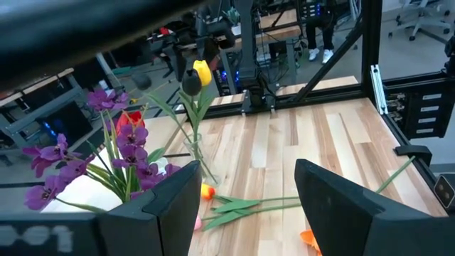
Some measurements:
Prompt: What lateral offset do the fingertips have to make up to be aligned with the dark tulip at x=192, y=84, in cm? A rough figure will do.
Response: 7 centimetres left

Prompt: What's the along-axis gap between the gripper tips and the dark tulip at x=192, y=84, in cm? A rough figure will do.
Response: 28 centimetres

